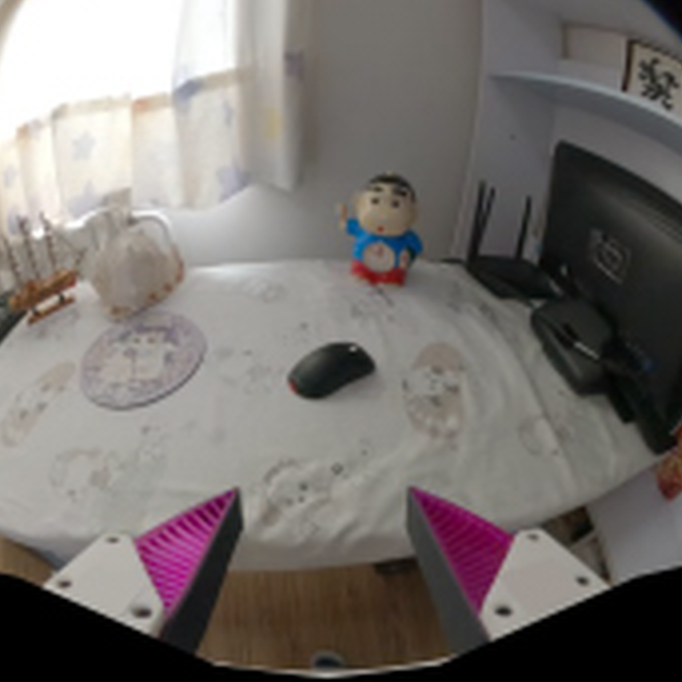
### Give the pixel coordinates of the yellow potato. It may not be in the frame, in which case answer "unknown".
unknown

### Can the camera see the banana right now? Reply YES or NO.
NO

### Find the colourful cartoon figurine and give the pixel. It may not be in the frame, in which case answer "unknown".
(384,233)

